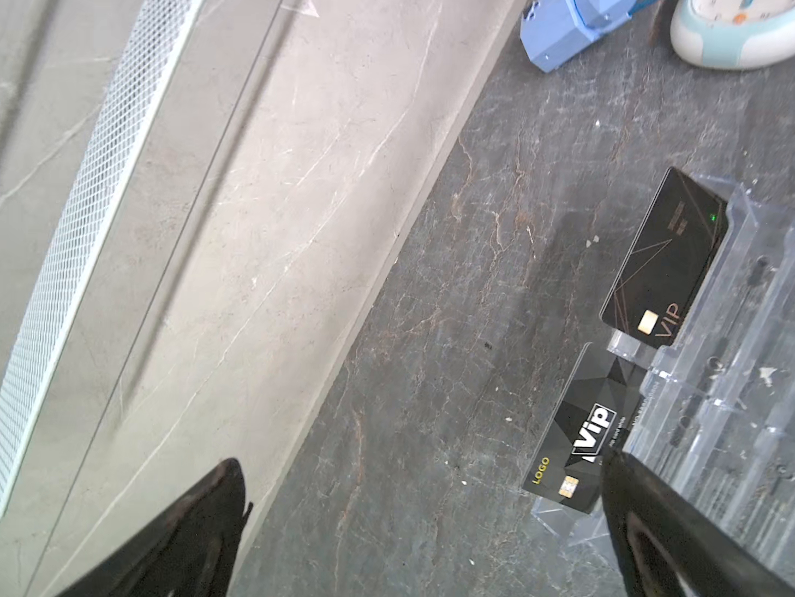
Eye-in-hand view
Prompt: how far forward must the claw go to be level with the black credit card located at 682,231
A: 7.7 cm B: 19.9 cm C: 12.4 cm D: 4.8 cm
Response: C: 12.4 cm

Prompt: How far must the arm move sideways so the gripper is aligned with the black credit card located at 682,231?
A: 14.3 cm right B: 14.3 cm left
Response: A: 14.3 cm right

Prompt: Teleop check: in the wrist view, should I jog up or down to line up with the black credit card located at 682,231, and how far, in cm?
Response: 1.6 cm up.

